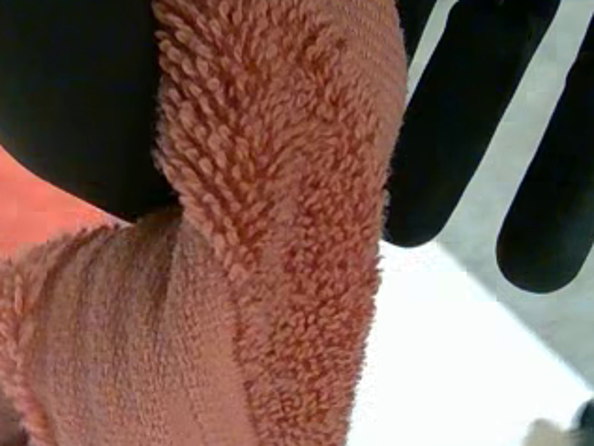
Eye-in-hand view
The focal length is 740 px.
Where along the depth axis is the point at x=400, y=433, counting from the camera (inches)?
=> 17.7 in
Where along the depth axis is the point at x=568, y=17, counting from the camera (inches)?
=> 24.7 in
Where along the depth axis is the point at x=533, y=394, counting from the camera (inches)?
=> 23.7 in
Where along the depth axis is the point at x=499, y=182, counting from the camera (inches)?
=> 27.5 in
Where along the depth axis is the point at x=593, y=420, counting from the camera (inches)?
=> 16.5 in
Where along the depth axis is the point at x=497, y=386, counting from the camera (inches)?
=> 22.5 in
